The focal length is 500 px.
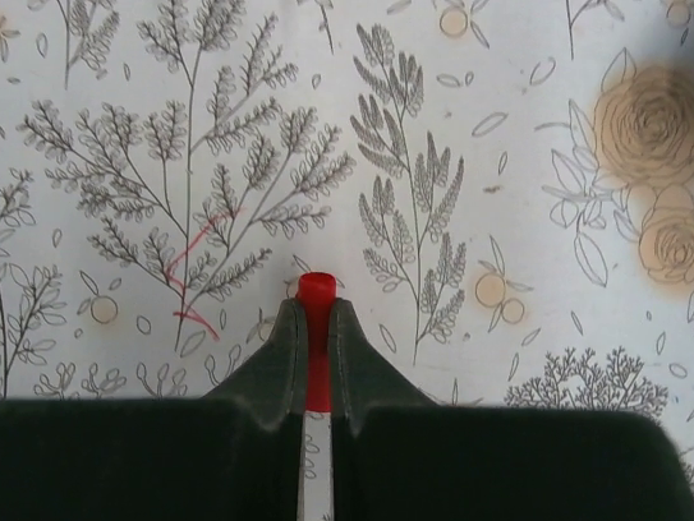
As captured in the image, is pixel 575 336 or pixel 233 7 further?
pixel 575 336

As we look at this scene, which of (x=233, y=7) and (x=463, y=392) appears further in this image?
(x=463, y=392)

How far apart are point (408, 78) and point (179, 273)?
0.098 metres

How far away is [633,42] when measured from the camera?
0.167m

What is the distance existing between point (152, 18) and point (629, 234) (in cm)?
17.3

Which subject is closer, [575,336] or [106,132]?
[106,132]

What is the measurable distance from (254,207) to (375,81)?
5.6cm

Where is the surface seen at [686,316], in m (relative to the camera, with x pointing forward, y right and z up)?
(0.180, 0.119, -0.019)

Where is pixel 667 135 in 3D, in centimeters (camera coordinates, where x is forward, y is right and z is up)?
(17.2, 10.9, 4.2)

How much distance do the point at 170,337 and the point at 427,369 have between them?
8.7cm

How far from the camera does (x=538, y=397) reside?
17.8 cm

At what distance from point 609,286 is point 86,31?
0.192m

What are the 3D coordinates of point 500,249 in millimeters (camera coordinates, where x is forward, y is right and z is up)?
(171, 52, 4)

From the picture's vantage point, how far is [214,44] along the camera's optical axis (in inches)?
6.12

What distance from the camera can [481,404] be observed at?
0.177 metres

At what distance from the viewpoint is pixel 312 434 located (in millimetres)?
173

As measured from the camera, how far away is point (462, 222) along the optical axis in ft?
0.555

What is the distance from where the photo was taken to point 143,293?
163 millimetres

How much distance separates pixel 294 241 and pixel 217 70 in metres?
0.060

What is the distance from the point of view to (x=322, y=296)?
14.0 cm

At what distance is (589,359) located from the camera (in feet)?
0.586
